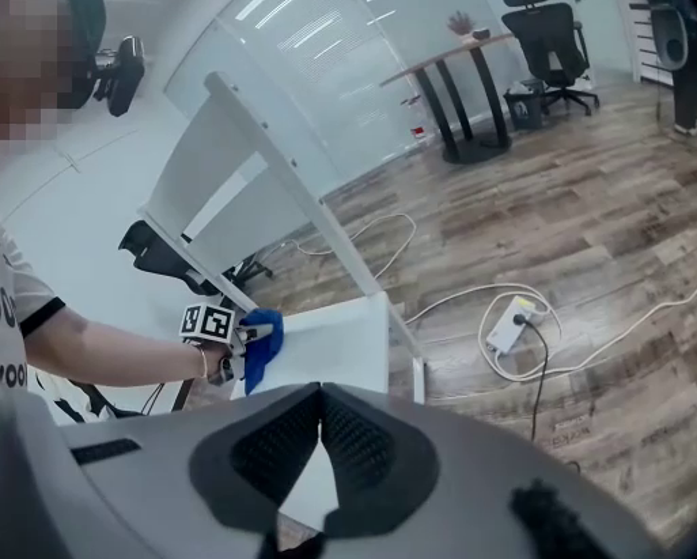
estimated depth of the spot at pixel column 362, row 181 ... 2.1 meters
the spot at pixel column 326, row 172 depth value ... 2.3 meters
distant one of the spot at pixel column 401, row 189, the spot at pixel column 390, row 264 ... the spot at pixel column 401, row 189
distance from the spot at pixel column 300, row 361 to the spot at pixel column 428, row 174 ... 1.6 meters
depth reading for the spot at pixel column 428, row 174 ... 1.5 meters
